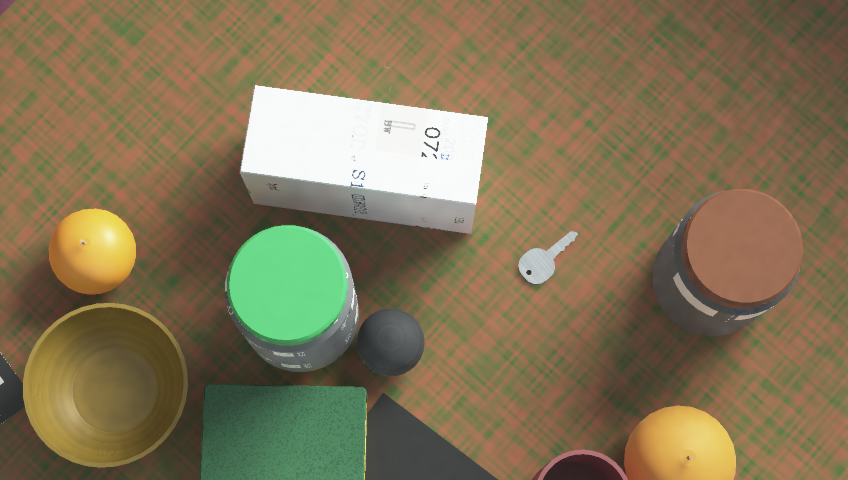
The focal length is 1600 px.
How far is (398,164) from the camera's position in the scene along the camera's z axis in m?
1.091

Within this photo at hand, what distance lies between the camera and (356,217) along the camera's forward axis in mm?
1182

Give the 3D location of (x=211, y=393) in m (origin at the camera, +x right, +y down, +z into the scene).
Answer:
(-0.150, 0.108, 1.131)

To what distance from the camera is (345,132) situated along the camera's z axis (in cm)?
109.5

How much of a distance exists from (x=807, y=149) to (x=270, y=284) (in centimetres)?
42.9

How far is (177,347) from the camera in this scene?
112.3 cm

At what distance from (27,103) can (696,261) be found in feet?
1.680

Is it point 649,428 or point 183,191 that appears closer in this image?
point 649,428

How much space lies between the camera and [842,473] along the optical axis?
45.22 inches

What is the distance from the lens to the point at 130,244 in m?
1.141

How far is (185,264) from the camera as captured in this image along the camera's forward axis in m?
1.177

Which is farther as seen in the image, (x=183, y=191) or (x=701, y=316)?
(x=183, y=191)

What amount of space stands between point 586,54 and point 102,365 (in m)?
0.427

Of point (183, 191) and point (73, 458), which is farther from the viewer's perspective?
point (183, 191)

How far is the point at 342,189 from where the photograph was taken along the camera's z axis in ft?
3.601

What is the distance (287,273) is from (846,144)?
44.4 cm

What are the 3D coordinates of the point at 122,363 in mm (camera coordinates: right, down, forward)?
(-218, 89, 1158)
